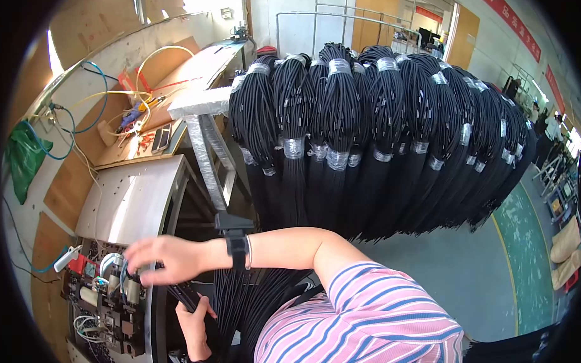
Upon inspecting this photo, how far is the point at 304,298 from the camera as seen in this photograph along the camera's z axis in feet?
1.440

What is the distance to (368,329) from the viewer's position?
13.2 cm

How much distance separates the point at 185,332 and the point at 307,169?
521 millimetres

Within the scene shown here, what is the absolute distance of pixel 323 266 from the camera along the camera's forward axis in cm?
28.4

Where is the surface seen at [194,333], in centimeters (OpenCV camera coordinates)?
(-19.1, 29.1, 25.4)

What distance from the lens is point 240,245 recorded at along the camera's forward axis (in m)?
0.287

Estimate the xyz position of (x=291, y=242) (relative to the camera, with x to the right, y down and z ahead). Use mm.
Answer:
(1, 103, 313)

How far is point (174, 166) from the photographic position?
2.004 feet

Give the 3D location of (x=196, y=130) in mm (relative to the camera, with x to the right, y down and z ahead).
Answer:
(-296, -160, 541)

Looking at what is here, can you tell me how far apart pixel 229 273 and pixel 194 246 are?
0.343 metres

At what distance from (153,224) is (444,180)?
2.954ft

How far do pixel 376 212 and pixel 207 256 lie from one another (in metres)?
0.524

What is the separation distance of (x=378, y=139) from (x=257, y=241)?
12.85 inches

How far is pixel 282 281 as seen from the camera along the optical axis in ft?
1.685

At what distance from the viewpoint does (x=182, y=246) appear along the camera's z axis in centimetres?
24.7

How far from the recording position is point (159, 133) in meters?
0.945

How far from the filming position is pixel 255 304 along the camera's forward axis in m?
0.448

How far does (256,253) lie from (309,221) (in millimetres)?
423
